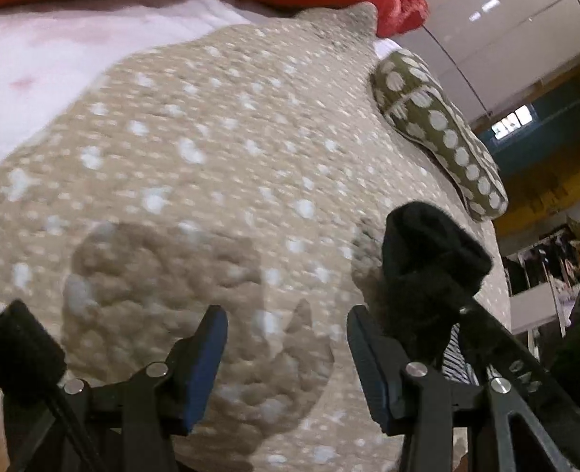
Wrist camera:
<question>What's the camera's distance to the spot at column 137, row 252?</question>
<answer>The camera is 11.9 centimeters from the spot at column 137, row 252.</answer>
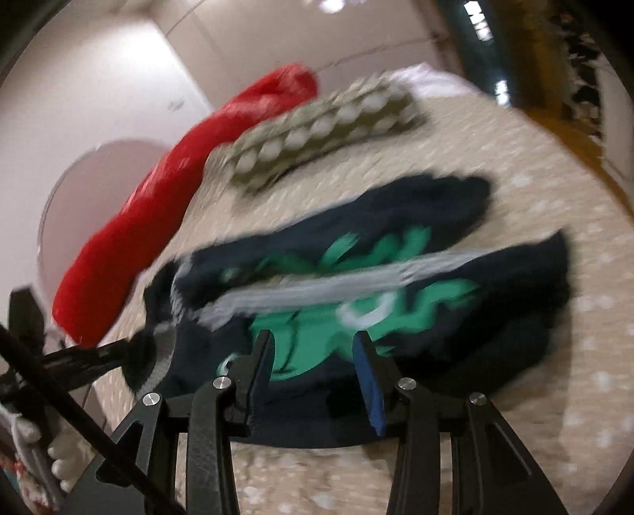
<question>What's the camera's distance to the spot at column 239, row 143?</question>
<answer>The camera is 40.8 centimeters from the spot at column 239, row 143.</answer>
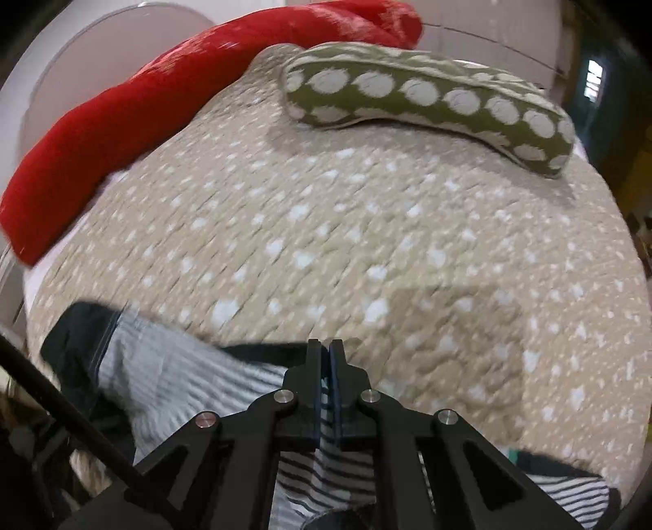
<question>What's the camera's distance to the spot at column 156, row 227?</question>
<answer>The camera is 21.0 centimeters from the spot at column 156, row 227.</answer>
